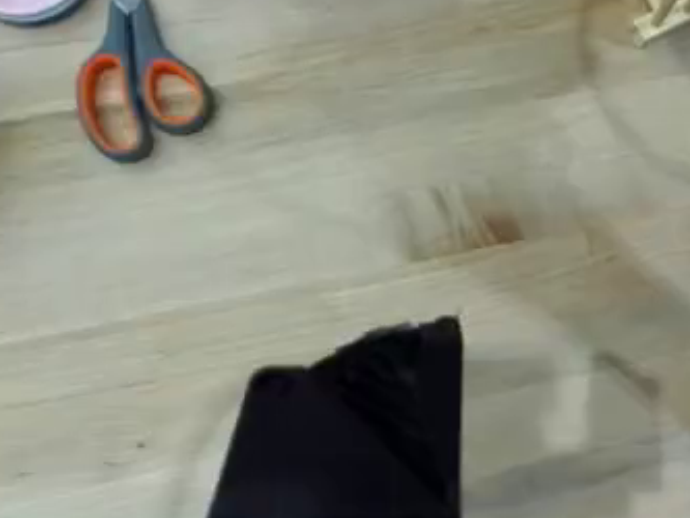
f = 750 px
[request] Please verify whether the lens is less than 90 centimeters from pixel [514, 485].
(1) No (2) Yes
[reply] (2) Yes
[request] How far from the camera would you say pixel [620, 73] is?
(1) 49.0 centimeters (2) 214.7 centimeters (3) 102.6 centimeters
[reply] (1) 49.0 centimeters
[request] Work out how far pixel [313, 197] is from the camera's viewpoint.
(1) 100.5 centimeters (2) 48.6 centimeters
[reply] (2) 48.6 centimeters
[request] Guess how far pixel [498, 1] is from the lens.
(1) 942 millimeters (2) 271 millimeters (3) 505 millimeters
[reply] (3) 505 millimeters
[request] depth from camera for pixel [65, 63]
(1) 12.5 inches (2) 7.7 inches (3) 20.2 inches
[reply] (3) 20.2 inches
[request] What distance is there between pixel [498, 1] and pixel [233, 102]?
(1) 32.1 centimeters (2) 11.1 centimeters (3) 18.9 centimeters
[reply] (3) 18.9 centimeters
